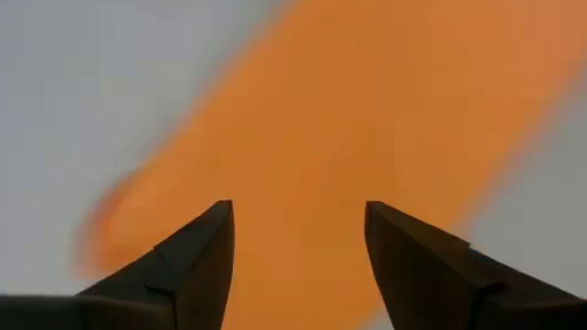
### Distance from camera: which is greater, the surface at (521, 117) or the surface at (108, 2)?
The surface at (521, 117).

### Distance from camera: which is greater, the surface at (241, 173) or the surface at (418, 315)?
The surface at (241, 173).

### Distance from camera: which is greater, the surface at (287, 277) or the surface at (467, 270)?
The surface at (287, 277).

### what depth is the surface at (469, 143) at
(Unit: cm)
Roughly 21.3cm.

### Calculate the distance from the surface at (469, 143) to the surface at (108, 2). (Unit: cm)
Roughly 20.8cm.

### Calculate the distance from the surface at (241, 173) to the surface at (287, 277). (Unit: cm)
Roughly 6.3cm.

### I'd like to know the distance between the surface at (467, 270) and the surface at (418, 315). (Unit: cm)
Roughly 1.9cm.

